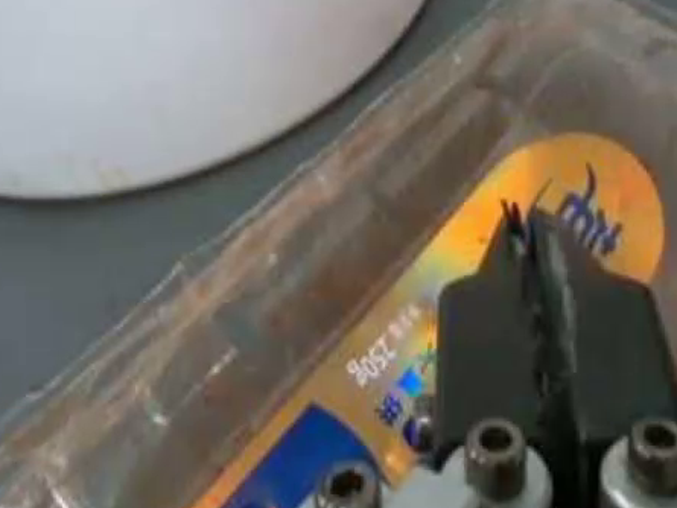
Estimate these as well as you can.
For this image, determine the depth of the surface at <318, 324>. Give it in millimeters.
Answer: 177
Depth estimate for the surface at <2, 66>, please. Give it in millimeters.
Answer: 172
What's the camera's distance to the surface at <349, 233> (millimeters)?
Answer: 190
What's the distance between the surface at <131, 175> and the surface at <388, 79> (millimeters)?
Answer: 73
